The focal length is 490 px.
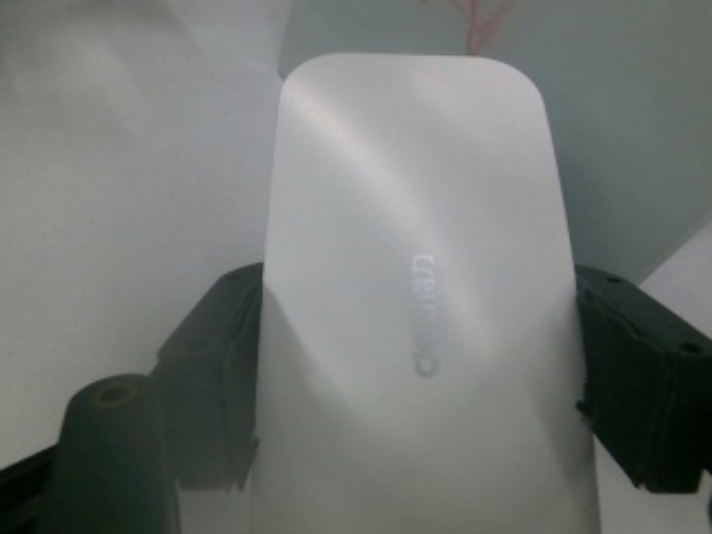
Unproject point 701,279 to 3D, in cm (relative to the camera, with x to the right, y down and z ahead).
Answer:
(14.6, 0.5, 19.7)

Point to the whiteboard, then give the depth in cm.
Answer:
(670, 110), 11.1 cm

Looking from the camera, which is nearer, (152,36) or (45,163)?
(45,163)

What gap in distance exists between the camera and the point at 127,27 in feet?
0.980

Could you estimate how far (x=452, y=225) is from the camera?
90 millimetres

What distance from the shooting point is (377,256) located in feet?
0.291

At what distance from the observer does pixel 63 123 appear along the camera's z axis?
0.250 metres

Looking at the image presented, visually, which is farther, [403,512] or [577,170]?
[577,170]

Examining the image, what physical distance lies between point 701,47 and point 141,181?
21.5 centimetres

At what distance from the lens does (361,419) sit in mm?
79

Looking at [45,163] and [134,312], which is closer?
[134,312]

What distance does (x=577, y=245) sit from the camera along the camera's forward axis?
0.137 meters

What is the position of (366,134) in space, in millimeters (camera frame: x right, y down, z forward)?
(2, -26, 94)

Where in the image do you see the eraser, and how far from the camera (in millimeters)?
(414,290), 86 millimeters

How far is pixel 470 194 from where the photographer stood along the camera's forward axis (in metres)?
0.091

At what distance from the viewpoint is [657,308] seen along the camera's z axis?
0.255ft

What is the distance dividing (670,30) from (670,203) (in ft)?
0.131

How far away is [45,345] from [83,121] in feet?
0.415

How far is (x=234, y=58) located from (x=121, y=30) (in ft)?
0.254
